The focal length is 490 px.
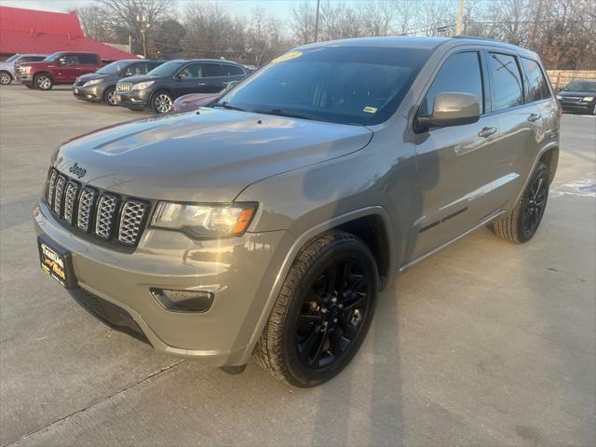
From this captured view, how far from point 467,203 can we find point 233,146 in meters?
1.91

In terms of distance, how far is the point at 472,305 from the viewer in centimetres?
355

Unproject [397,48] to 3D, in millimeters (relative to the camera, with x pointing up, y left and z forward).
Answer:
(1212, -689, 3424)

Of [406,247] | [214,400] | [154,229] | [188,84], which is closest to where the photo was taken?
[154,229]

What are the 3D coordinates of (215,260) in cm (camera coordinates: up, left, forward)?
(-15, 33, 200)

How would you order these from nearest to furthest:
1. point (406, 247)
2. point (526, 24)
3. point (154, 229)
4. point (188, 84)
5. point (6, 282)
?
point (154, 229), point (406, 247), point (6, 282), point (188, 84), point (526, 24)

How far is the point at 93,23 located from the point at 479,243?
269 feet

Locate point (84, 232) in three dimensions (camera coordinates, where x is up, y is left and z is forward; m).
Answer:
(-0.04, 1.00, 2.31)

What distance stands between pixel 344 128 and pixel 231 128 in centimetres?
63

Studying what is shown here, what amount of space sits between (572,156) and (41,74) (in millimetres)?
22929

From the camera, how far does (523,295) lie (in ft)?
12.3

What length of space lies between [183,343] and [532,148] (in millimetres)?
3624

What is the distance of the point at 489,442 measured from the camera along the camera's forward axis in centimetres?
226

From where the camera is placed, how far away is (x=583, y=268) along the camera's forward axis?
14.1 feet

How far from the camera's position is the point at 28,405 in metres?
2.41

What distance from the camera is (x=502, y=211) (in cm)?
427

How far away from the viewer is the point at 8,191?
19.2 ft

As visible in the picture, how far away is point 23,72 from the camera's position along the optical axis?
23.2 meters

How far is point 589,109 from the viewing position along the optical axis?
21.8m

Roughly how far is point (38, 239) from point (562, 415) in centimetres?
281

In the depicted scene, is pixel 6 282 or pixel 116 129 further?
pixel 6 282

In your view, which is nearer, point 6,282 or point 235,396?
point 235,396

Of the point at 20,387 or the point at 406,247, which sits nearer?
the point at 20,387
